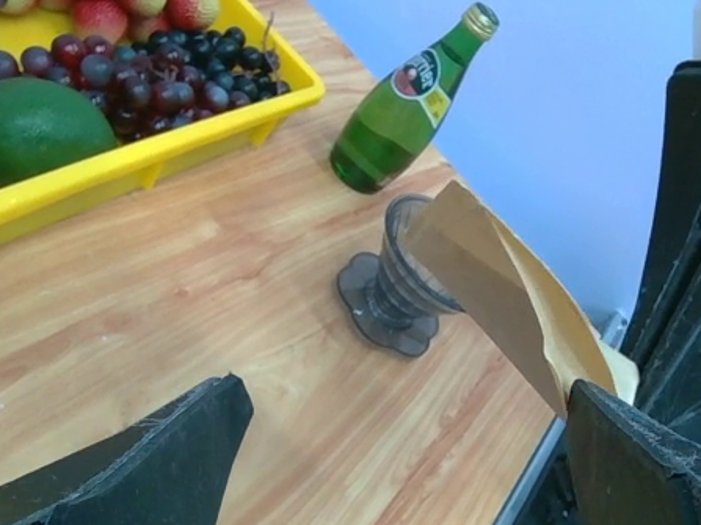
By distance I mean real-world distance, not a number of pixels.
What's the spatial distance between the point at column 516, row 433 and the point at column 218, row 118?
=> 338 millimeters
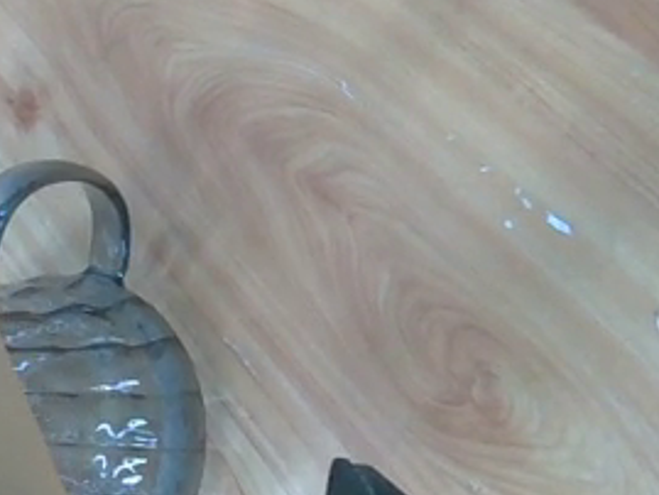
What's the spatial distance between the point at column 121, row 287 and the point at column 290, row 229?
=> 56 millimeters
